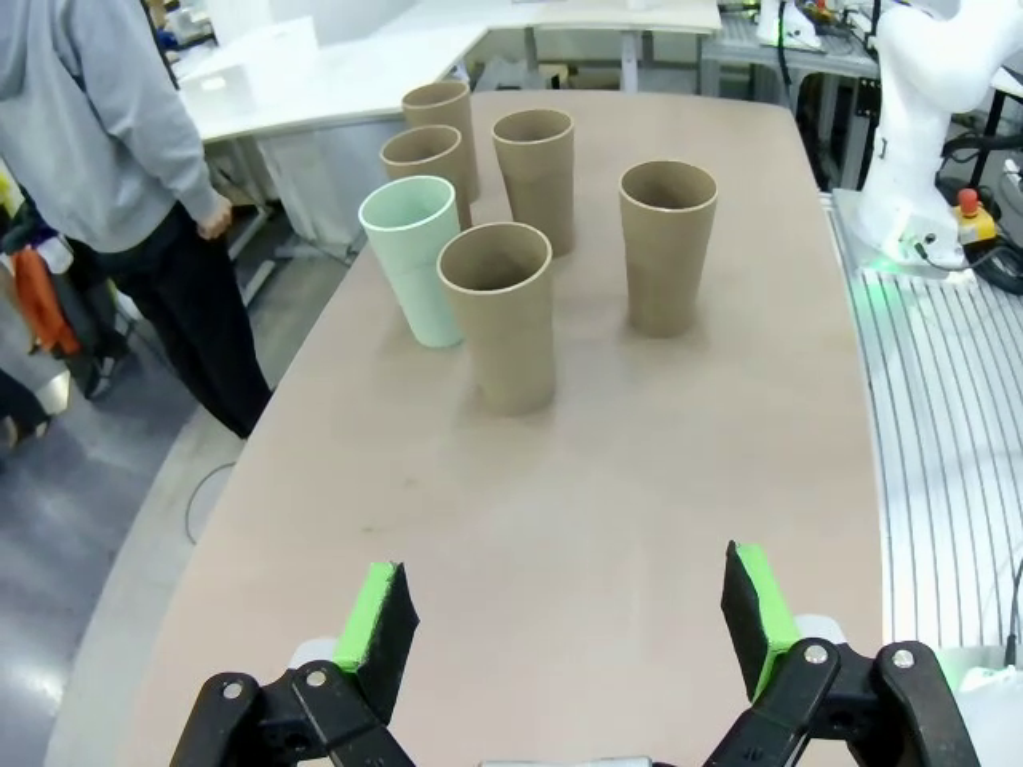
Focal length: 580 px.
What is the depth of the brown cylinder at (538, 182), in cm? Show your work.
Real size ≈ 7.3 cm
Edges: (505, 182), (573, 182)
Size in the image = 573 - 505 = 68 px
Depth = focal length * real size / size in the image = 580 * 7.3 / 68 = 62.3 cm
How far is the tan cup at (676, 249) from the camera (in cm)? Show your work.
Real size ≈ 7.2 cm
Edges: (625, 249), (705, 249)
Size in the image = 705 - 625 = 80 px
Depth = focal length * real size / size in the image = 580 * 7.2 / 80 = 52.2 cm
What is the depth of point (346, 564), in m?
0.457
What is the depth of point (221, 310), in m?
1.187
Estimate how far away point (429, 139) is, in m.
0.594
